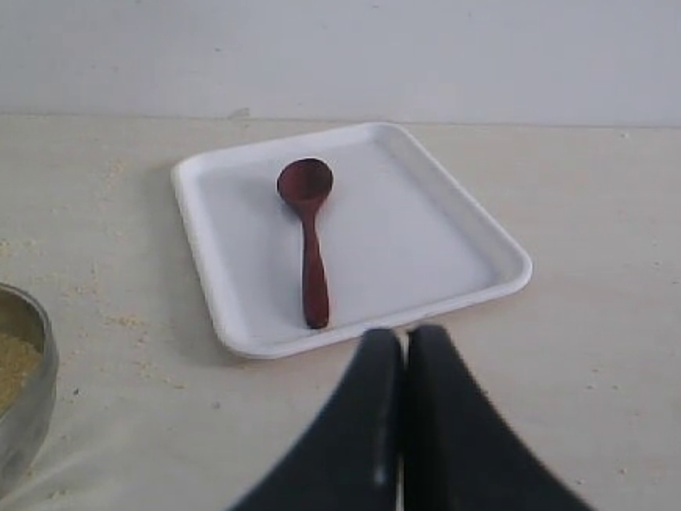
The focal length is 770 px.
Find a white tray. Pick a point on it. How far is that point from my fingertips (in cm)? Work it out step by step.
Where the fingertips would meet: pixel (406, 381), depth: about 12.0 cm
White tray: pixel (415, 251), depth: about 51.5 cm
Forward = object depth - fingertip depth = 51.5 - 12.0 = 39.5 cm
Right of the fingertips: about 0.4 cm
Down from the fingertips: about 1.8 cm
Straight-line distance = sqrt(forward^2 + right^2 + down^2) = sqrt(39.5^2 + 0.4^2 + 1.8^2) = 39.5 cm
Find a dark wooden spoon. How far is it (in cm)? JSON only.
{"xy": [307, 177], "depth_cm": 57.6}
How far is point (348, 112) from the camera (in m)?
0.700
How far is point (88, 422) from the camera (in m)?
0.388
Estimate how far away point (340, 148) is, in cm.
65.2
